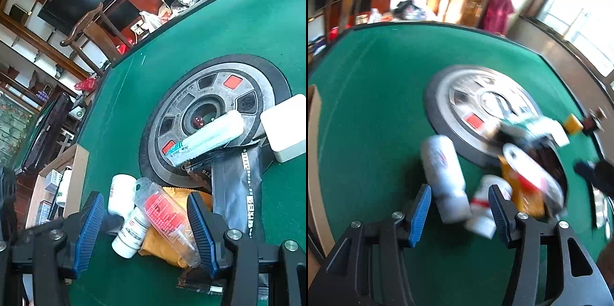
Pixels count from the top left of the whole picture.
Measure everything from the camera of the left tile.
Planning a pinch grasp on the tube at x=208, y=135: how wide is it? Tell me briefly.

0.021m

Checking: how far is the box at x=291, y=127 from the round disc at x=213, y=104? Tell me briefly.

roughly 0.128m

